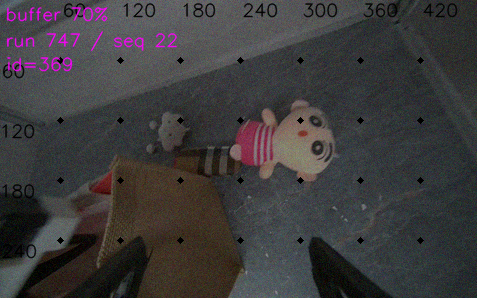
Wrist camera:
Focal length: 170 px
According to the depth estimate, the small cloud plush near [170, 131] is four hundred four millimetres from the camera.
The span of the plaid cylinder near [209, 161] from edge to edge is sixty millimetres.
